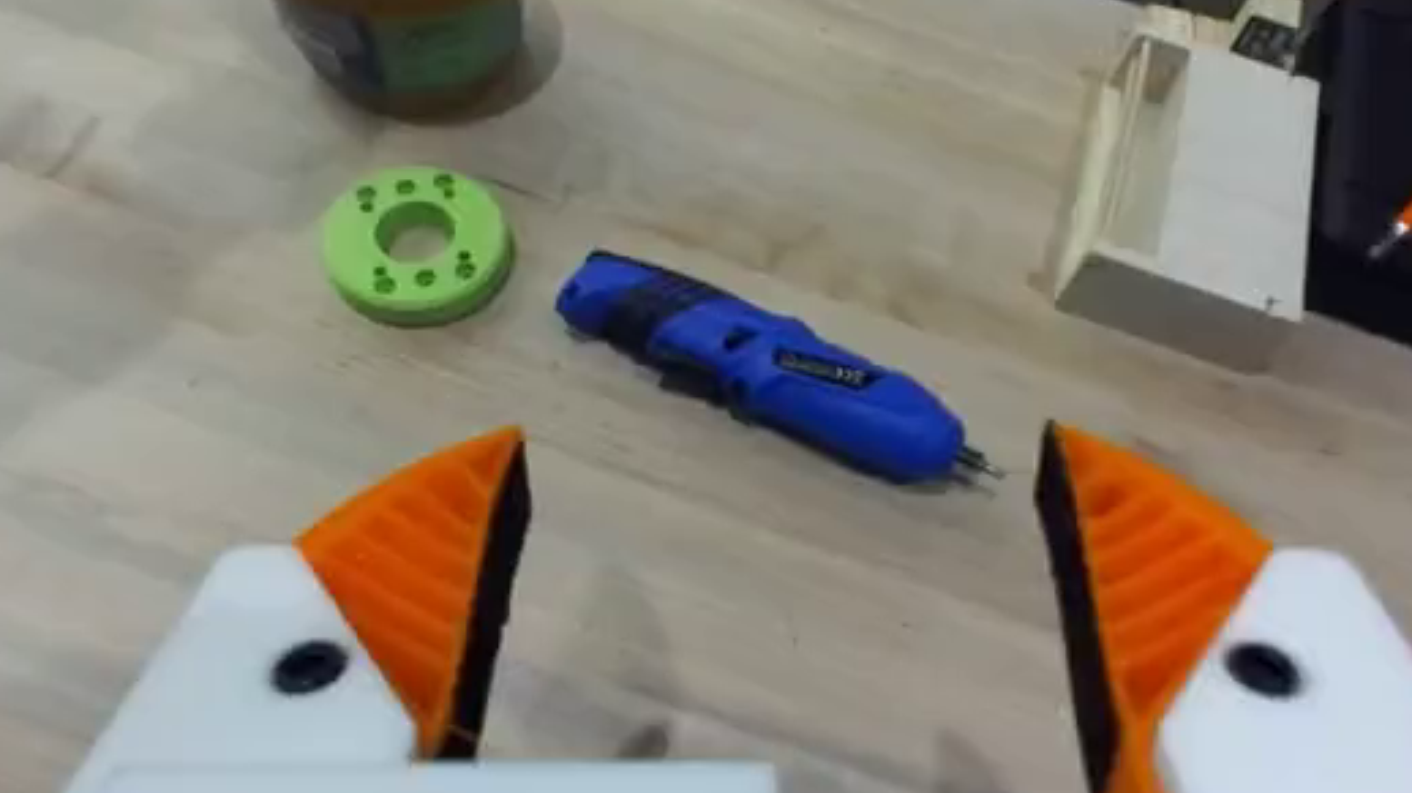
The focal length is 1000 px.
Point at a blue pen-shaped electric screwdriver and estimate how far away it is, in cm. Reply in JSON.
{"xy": [734, 352], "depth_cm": 46.4}
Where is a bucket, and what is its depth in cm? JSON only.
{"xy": [407, 42], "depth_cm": 49.6}
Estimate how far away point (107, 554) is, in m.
0.424
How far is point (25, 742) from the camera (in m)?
0.387
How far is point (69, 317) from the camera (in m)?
0.473
